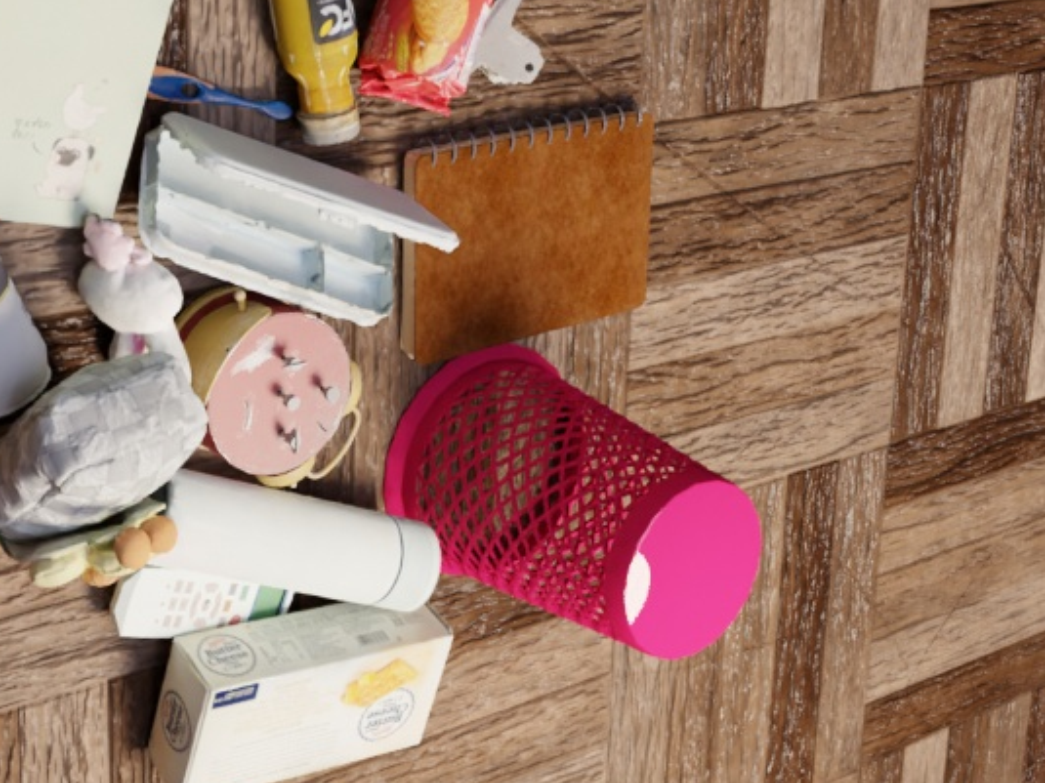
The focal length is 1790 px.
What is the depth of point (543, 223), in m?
1.31
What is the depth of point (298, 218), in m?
1.10
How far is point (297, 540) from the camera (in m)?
1.19
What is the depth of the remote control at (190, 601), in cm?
122.9
